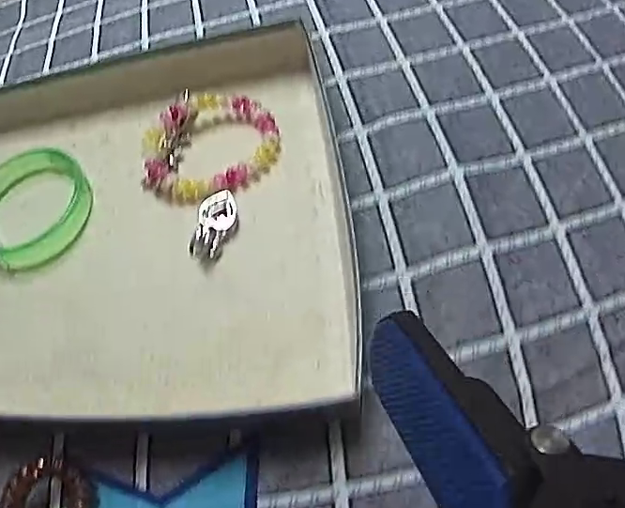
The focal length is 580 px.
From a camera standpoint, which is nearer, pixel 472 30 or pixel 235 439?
pixel 235 439

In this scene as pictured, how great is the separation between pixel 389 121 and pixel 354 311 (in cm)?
12.3

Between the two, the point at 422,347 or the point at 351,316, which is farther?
the point at 351,316

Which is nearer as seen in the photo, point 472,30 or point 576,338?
point 576,338

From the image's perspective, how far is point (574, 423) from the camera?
0.212 meters

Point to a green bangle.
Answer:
(31, 208)

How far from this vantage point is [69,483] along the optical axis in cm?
21.0

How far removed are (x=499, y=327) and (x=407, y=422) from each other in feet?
0.491

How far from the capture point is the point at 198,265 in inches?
10.59

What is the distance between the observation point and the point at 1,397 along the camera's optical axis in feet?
0.789

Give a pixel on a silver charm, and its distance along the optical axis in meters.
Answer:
(214, 227), 0.273 meters

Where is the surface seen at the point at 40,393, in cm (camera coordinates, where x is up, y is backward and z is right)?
(-6.9, -24.1, -12.0)

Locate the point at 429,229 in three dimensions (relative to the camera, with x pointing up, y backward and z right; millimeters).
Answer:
(10, -266, 55)

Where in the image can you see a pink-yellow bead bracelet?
(214,147)

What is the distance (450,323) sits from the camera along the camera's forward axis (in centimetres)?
24.2

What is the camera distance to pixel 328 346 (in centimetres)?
24.3

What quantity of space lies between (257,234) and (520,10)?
0.225 meters

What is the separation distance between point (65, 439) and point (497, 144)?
0.817 feet

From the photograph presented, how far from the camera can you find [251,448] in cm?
22.4

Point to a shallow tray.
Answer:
(328, 171)

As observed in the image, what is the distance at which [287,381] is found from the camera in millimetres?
237
